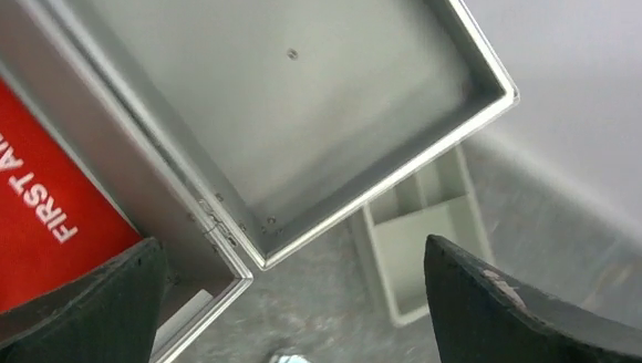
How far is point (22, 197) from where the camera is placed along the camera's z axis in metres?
0.283

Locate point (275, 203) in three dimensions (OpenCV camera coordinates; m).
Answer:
(-0.027, 0.012, 0.272)

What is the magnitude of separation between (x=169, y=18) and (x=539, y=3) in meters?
0.307

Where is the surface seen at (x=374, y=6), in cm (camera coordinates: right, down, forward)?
(2.9, -9.7, 26.8)

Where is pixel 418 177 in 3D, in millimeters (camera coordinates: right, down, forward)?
(99, -4, 494)

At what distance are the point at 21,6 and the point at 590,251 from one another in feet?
2.253

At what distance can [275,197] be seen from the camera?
273mm

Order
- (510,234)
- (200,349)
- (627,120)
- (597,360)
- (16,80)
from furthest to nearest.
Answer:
(510,234)
(627,120)
(200,349)
(16,80)
(597,360)

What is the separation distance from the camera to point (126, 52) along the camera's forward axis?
0.822 ft

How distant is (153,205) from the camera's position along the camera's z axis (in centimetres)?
28.4

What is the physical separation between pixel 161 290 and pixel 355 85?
0.588ft

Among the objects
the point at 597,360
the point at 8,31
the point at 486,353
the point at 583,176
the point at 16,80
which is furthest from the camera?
the point at 583,176

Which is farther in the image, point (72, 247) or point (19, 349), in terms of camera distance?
point (72, 247)

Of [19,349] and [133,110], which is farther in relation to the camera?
[133,110]

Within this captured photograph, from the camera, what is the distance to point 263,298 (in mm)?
382

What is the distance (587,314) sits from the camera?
0.293ft

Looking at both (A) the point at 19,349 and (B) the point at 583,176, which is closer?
(A) the point at 19,349

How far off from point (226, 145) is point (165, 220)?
0.202 feet

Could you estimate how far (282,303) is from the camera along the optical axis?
0.390 m

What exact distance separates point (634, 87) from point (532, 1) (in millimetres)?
154

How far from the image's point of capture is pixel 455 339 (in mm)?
120

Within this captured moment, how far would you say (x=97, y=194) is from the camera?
0.314m

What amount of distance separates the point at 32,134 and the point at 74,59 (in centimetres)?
9.1
